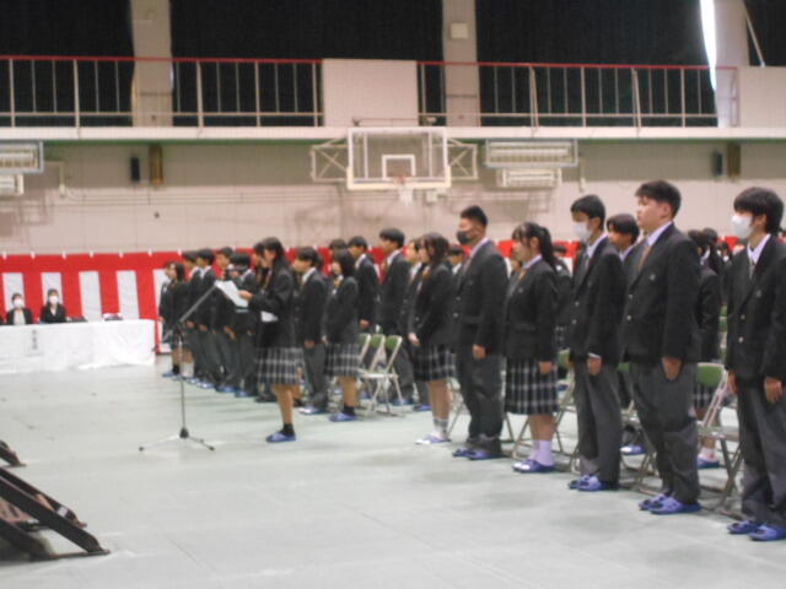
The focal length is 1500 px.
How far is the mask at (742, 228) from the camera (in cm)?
700.0
